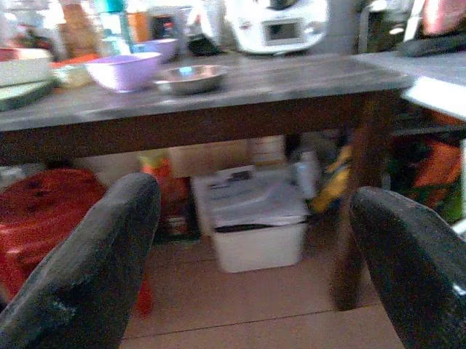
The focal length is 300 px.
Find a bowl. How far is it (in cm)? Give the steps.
Pixel: (183, 81)
Edge pixels: (156, 82), (223, 77)
Size in the image = √((223 - 156)² + (82 - 77)²) = 67 px
Physical size ≈ 12.2 cm
Depth = focal length × physical size / size in the image = 300 × 12.2 / 67 = 54.6 cm
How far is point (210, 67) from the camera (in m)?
0.621
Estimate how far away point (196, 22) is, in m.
1.012
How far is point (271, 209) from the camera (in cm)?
97.2
